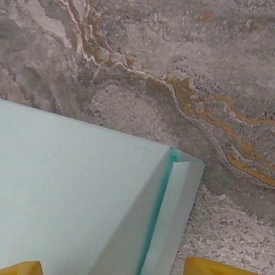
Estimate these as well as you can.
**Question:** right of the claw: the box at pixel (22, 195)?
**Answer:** nope

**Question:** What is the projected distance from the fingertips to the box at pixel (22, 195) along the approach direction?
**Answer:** 42 millimetres

